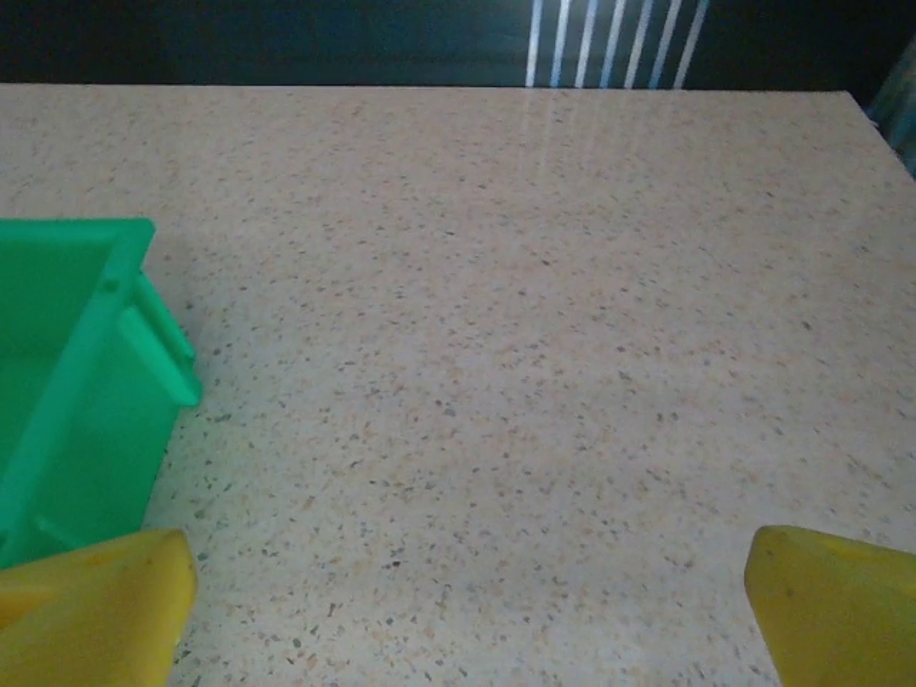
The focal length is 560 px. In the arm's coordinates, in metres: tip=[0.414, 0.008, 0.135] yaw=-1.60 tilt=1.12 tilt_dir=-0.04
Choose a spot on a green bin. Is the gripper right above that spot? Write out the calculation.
Green bin: pixel (72, 387)
Spot straight below the gripper: (460, 674)
Offset right in the image ≈ -0.119 m
Offset up in the image ≈ 0.065 m
Image right, in the arm's axes = (cos(yaw), sin(yaw)) = (cos(-1.60), sin(-1.60)) = (-0.029, -1.000)
Image up, in the arm's axes = (-sin(yaw), cos(yaw)) = (1.000, -0.029)
Move = offset right * image right + offset up * image up = -0.119 * (-0.029, -1.000) + 0.065 * (1.000, -0.029) = (0.068, 0.117) m
Target = tip + move = (0.414, 0.008) + (0.068, 0.117) = (0.482, 0.125) m
Distance to move = sqrt(0.068^2 + 0.117^2) = 0.135 m
Lined up (within 0.02 m)? 0.135 >= 0.02, so no
